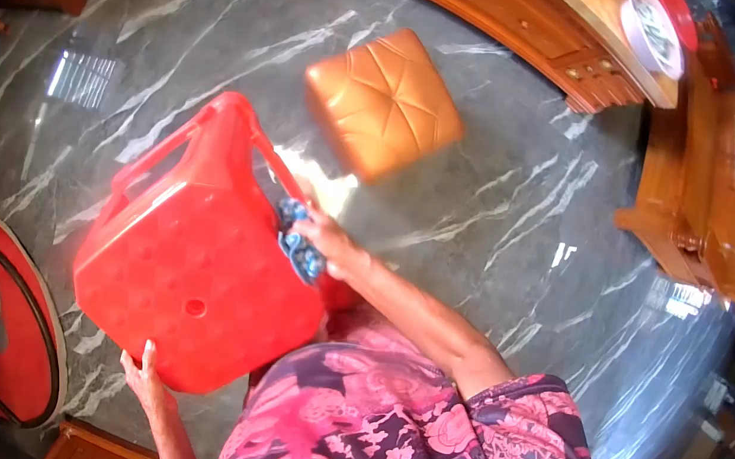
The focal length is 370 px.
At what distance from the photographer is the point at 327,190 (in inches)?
152.12

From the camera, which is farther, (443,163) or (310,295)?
(443,163)

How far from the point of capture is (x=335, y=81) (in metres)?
0.847

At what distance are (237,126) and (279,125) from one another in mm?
516

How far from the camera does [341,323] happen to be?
25.02 inches

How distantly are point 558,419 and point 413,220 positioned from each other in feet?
3.460

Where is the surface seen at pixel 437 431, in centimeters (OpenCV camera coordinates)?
(6.6, 16.5, 26.9)

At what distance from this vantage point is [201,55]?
107.2cm

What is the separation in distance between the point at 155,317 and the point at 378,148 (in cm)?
63.8

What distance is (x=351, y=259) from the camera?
1.490 feet

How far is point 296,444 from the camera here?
26.6 centimetres

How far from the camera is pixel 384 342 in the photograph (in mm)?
558

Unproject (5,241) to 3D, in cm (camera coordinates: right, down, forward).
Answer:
(-144.2, 1.2, 92.5)

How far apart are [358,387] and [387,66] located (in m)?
0.773

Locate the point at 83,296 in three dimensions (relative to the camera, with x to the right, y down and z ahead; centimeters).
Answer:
(-39.0, 8.8, 38.6)

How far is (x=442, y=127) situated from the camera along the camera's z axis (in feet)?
3.034

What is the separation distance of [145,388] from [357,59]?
850 millimetres

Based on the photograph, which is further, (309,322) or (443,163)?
(443,163)

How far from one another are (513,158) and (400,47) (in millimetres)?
746

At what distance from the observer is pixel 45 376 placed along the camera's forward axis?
1000 mm
